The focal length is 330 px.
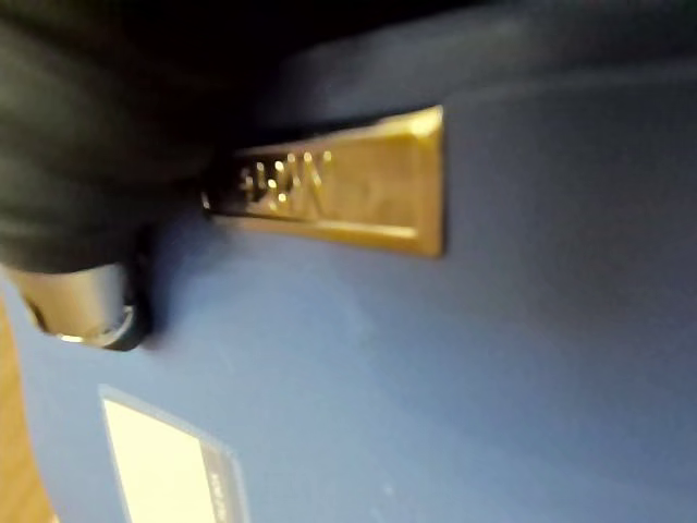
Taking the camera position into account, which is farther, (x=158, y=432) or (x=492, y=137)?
(x=158, y=432)

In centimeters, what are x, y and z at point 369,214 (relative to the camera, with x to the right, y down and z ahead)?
(0.6, -1.3, 7.2)

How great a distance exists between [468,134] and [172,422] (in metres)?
0.151

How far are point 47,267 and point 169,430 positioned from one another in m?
0.084

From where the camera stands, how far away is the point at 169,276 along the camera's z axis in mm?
112

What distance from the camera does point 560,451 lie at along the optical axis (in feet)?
0.215

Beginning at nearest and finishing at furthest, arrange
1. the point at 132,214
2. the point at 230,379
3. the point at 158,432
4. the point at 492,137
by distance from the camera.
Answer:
the point at 492,137 → the point at 132,214 → the point at 230,379 → the point at 158,432

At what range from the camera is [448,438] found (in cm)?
7.7

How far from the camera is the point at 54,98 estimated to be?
2.39 inches

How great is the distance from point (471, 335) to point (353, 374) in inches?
1.29

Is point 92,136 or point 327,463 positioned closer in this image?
point 92,136

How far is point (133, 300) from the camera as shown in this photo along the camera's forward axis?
0.117m

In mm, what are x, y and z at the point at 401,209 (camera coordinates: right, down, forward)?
(13, -13, 68)

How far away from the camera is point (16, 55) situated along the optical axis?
0.195 feet

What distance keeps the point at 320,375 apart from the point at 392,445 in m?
0.026

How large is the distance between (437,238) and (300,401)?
64mm

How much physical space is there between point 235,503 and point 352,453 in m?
0.072

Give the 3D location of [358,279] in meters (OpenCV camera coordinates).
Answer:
(0.004, 0.001, 0.078)

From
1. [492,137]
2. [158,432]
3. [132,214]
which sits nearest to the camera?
[492,137]

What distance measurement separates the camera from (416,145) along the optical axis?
0.064 metres

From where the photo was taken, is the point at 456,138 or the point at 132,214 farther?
the point at 132,214

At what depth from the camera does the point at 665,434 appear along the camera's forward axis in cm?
5.6

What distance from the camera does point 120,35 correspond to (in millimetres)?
56
